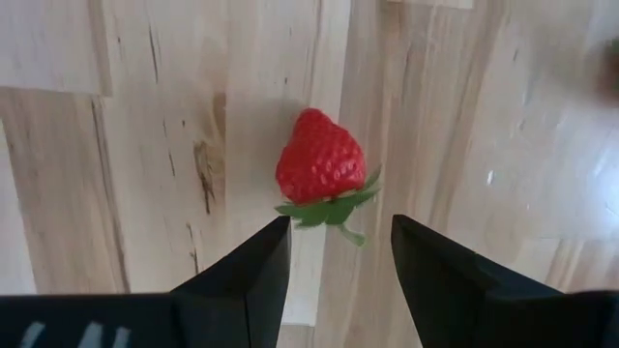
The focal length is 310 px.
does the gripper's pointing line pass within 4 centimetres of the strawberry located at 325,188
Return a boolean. True
